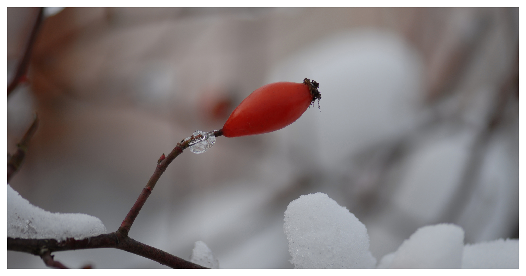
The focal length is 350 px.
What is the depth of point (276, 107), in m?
0.069
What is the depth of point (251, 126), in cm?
7.1
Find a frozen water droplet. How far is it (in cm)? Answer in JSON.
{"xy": [201, 141], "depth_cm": 7.7}
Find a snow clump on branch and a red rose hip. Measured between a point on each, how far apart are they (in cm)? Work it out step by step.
Snow clump on branch: at (47, 222), depth ≈ 7.3 cm
Red rose hip: at (271, 107), depth ≈ 6.9 cm
Difference across the image ≈ 5.2 cm
Depth difference = 7.3 − 6.9 = 0.4 cm
Total distance = √(difference across the image² + depth difference²) = √(5.2² + 0.4²) = 5.2 cm
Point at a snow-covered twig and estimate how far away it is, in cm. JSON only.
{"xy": [116, 235], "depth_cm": 7.0}
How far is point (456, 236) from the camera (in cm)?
10.3
